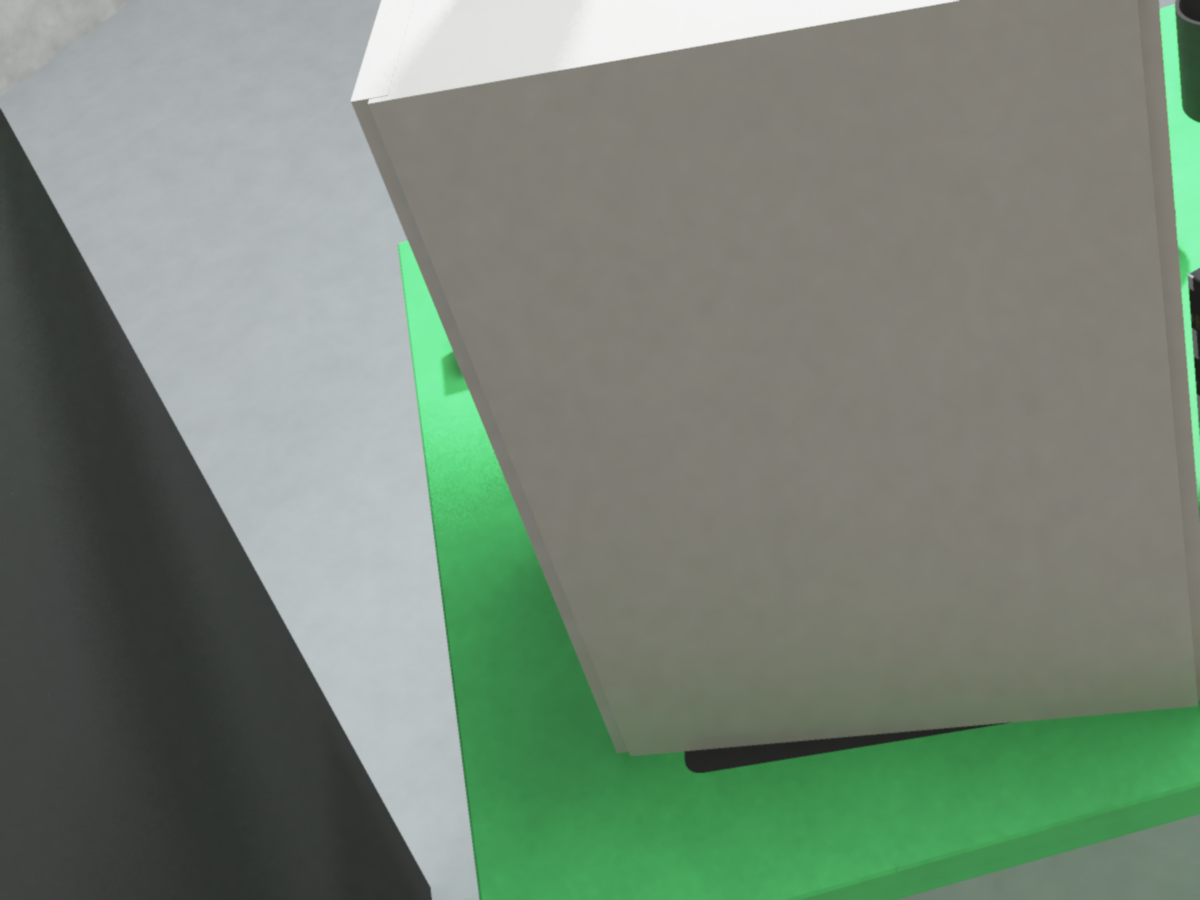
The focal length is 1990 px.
From the lens, pixel (x=901, y=533) is about 107 centimeters away.
In this image, the depth of pixel (x=1108, y=551) is roughly 107 centimeters.
Seen from the camera, pixel (x=121, y=107) lies at a depth of 382 centimeters.
